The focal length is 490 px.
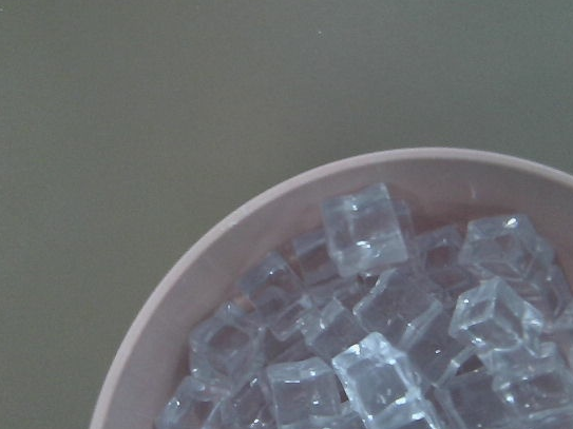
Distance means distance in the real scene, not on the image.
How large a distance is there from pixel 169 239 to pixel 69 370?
7.5cm

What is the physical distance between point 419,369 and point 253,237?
76 millimetres

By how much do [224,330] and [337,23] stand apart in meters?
0.173

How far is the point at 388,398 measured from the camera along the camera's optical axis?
6.68 inches

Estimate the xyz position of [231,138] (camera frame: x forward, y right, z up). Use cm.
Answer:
(24.8, -2.8, 3.8)

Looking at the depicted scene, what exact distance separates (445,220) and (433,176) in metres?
0.031

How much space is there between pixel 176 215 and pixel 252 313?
84 mm

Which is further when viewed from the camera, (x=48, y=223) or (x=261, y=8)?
(x=261, y=8)

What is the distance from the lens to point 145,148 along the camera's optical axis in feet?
0.809

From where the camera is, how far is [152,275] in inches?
9.24

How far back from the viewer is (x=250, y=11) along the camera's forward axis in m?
0.261

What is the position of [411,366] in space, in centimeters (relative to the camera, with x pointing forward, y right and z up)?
(17.4, 4.4, -5.4)

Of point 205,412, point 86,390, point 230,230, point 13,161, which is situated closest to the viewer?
point 230,230

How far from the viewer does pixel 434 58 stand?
0.256 metres

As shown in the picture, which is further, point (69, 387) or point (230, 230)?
point (69, 387)

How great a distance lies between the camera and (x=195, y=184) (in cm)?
24.3

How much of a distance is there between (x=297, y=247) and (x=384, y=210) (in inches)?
1.32

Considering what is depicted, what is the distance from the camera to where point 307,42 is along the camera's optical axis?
0.257 metres

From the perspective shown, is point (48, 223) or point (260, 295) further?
point (48, 223)

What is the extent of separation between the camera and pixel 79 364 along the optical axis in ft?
0.744

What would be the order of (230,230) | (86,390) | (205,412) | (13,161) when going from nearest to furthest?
(230,230) → (205,412) → (86,390) → (13,161)

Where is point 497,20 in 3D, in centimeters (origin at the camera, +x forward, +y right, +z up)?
(26.0, 11.1, 10.3)

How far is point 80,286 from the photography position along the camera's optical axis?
0.234 metres
